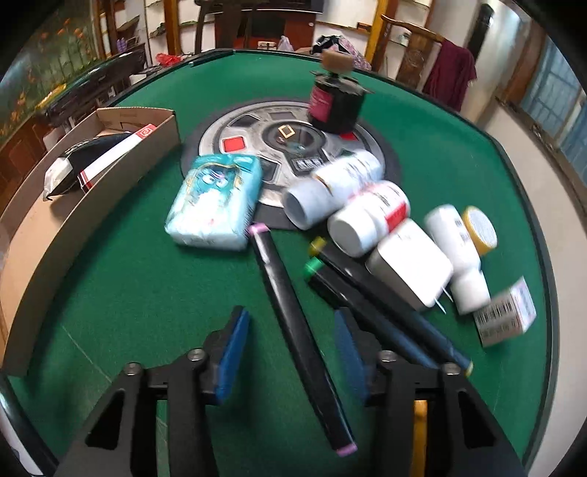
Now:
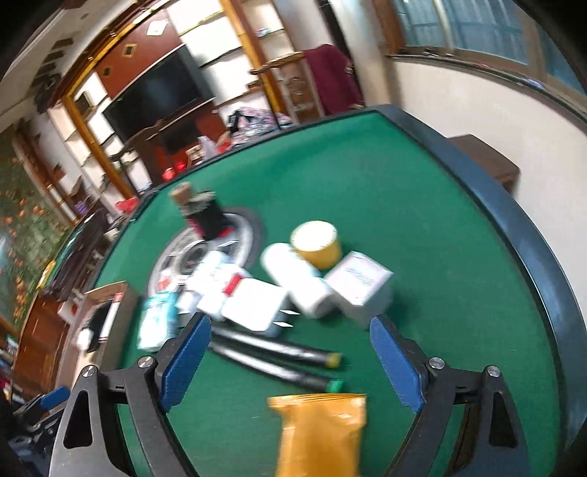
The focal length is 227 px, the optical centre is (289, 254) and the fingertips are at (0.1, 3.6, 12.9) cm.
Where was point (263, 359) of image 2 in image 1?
[413, 337]
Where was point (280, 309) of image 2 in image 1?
[443, 285]
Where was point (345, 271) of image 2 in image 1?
[519, 291]
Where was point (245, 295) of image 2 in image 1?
[412, 244]
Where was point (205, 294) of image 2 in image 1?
[351, 204]
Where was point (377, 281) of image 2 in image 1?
[532, 316]
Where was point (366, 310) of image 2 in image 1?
[516, 336]
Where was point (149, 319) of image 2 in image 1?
[207, 188]
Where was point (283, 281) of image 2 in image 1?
[452, 254]
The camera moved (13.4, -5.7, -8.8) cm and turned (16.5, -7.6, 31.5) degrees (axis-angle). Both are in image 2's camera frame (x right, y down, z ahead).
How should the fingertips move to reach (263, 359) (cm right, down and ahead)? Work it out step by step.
Match in image 1: (413, 337)
Lens distortion: too large to triangulate
Depth by eye ≈ 17.7 cm
Right of the camera ≈ -2.3 cm
Down from the camera ≈ 8.9 cm
From the fingertips = (right, down, depth) - fingertips = (-2.3, 8.9, 17.7) - (0.1, 3.6, 12.9) = (-2.4, 5.3, 4.8) cm
Between the fingers? no
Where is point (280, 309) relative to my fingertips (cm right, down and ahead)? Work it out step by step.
Match in image 1: (443, 285)
Lens distortion: too large to triangulate
Depth by eye ≈ 19.7 cm
Right of the camera = (x - centre x) * depth / focal length = (280 - 289) * 19.7 / 227 = -0.8 cm
Down from the camera = (y - centre y) * depth / focal length = (309 - 254) * 19.7 / 227 = 4.8 cm
From the fingertips = (right, down, depth) - fingertips = (-0.8, 4.8, 19.7) - (0.1, 3.6, 12.9) = (-0.9, 1.2, 6.8) cm
Between the fingers? no
